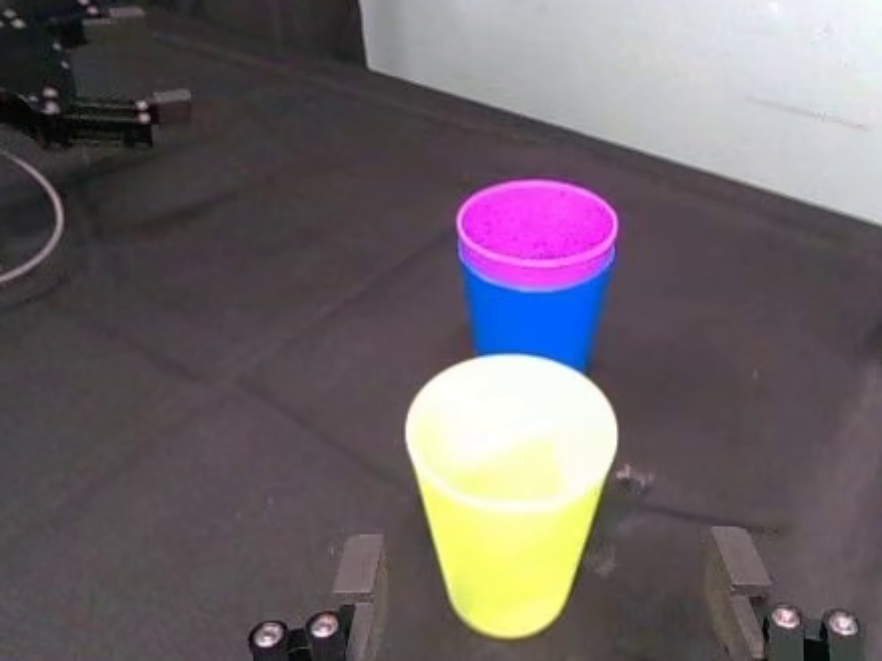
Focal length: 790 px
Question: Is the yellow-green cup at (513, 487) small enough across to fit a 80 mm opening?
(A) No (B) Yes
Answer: B

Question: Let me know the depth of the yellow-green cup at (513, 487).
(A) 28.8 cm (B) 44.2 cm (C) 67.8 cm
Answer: A

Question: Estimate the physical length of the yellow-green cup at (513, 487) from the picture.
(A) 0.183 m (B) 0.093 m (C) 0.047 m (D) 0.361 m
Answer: B

